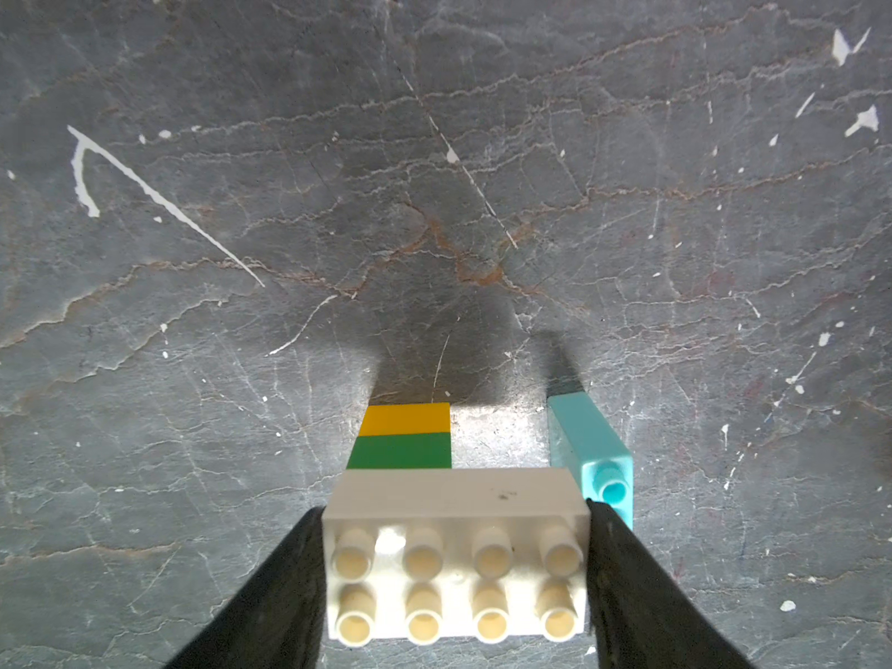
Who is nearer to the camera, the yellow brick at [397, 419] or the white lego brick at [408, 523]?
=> Looks like the white lego brick.
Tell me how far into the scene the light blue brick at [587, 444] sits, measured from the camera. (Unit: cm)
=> 11.6 cm or so.
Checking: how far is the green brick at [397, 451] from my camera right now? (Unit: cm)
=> Estimated at 11.8 cm.
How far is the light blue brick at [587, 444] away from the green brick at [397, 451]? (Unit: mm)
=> My estimate is 59 mm.
